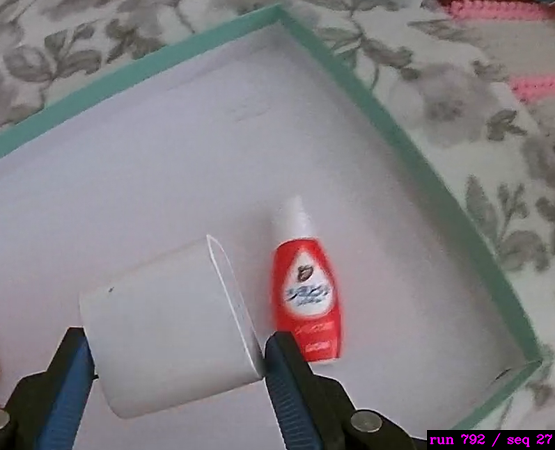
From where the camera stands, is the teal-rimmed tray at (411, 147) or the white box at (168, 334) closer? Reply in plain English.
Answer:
It looks like the white box is nearer.
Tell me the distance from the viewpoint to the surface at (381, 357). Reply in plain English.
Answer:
Depth: 17.6 centimetres.
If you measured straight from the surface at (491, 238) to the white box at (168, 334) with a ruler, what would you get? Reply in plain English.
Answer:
Looks like 16.9 centimetres.
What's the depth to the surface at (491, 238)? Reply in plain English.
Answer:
I'd estimate 19.9 centimetres.
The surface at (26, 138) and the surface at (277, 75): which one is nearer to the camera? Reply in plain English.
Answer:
It's the surface at (26, 138).
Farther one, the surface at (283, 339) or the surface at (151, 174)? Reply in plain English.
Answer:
The surface at (151, 174) is the farther one.
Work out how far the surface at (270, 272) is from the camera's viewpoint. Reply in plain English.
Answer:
About 19.1 centimetres from the camera.
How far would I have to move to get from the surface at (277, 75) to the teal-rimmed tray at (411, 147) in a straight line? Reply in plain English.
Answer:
It's about 9.2 centimetres.
